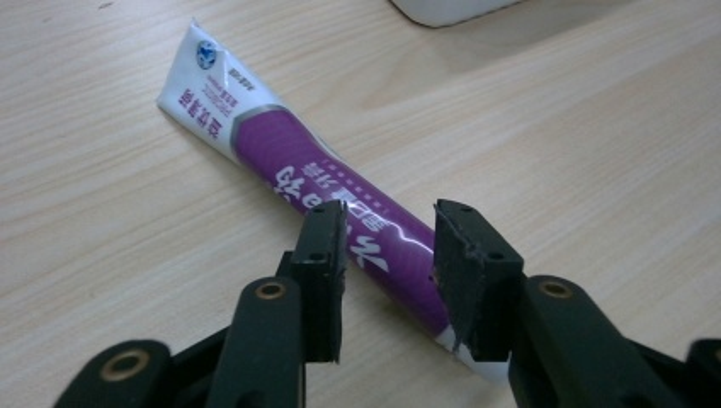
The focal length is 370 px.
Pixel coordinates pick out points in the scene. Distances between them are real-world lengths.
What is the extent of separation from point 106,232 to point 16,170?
57mm

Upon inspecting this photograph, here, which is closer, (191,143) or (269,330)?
(269,330)

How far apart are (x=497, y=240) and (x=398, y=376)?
7.7cm

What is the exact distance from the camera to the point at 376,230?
0.413 ft

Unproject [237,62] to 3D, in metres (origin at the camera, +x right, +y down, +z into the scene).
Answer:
(-0.056, -0.064, 0.166)

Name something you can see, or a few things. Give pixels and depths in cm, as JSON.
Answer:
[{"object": "worktop", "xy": [596, 153], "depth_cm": 18.2}, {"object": "tube", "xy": [315, 186], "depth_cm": 13.5}]

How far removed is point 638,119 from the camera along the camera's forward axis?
193mm

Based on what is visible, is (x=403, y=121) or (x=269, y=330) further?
(x=403, y=121)

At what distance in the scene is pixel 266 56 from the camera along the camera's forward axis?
0.21 m

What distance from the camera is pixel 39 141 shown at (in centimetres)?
17.2

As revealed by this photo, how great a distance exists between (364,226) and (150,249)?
0.09 m

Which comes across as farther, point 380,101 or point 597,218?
point 380,101

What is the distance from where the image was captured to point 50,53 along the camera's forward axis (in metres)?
0.20

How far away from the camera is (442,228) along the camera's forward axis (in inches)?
3.61

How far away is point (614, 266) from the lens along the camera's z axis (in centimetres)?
15.3

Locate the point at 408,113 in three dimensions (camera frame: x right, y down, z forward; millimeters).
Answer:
(25, -47, 190)

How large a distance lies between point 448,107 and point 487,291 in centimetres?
14.0

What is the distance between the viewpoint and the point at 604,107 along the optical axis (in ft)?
0.65
